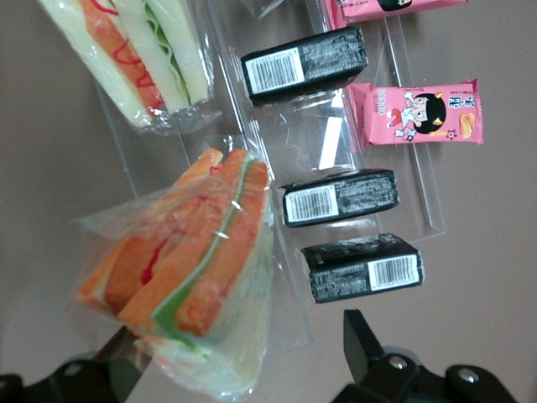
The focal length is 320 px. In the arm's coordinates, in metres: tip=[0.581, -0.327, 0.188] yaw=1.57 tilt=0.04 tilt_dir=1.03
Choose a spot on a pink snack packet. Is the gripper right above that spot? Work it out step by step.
Pink snack packet: pixel (394, 115)
Going straight down, the gripper lands at: (251, 313)
Gap right in the picture ≈ 0.119 m
Gap up in the picture ≈ 0.105 m
Picture right, in the arm's axes = (cos(yaw), sin(yaw)) = (cos(1.57), sin(1.57)) = (0.001, 1.000)
Picture up, in the arm's axes = (-sin(yaw), cos(yaw)) = (-1.000, 0.001)
Move = gap right * picture right + gap up * picture up = 0.119 * (0.001, 1.000) + 0.105 * (-1.000, 0.001) = (-0.105, 0.119) m
Target = tip + move = (0.581, -0.327) + (-0.105, 0.119) = (0.476, -0.208) m
Distance to move = sqrt((-0.105)^2 + 0.119^2) = 0.159 m
Lined up (within 0.02 m)? 0.159 >= 0.02, so no
